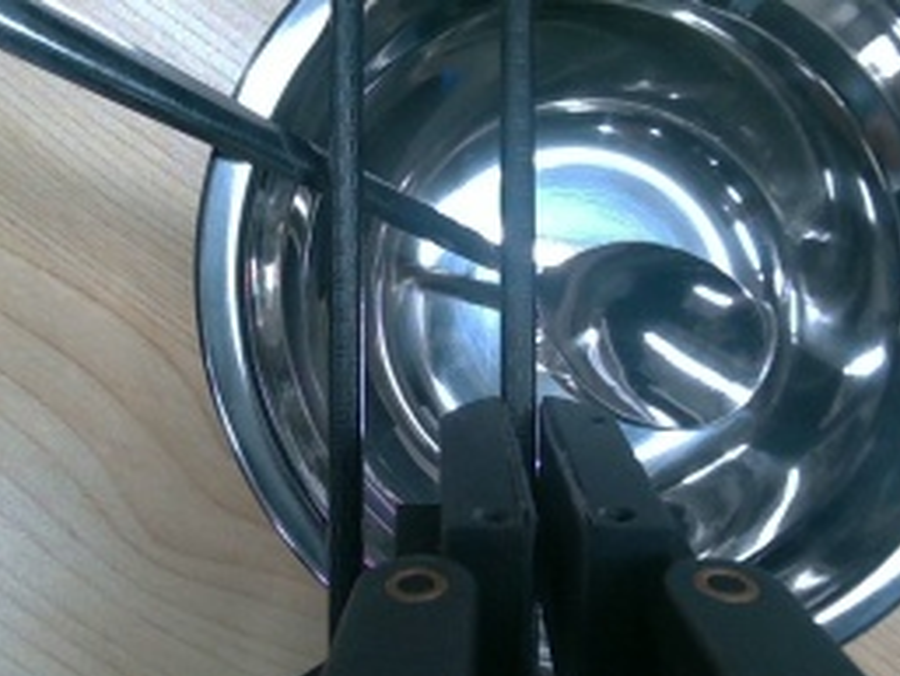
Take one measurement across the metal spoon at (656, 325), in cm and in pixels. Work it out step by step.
Actual size ≈ 3.6 cm
Edges: (656, 246), (656, 425)
Size in the image = 425 - 246 = 179 px
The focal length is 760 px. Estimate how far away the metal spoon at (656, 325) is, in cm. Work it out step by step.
Depth = focal length * actual size / size in the image = 760 * 3.6 / 179 = 15.3 cm
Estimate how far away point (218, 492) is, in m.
0.17
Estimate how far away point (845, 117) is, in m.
0.14
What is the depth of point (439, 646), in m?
0.06
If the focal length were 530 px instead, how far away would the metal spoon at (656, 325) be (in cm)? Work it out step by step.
Depth = focal length * actual size / size in the image = 530 * 3.6 / 179 = 10.7 cm
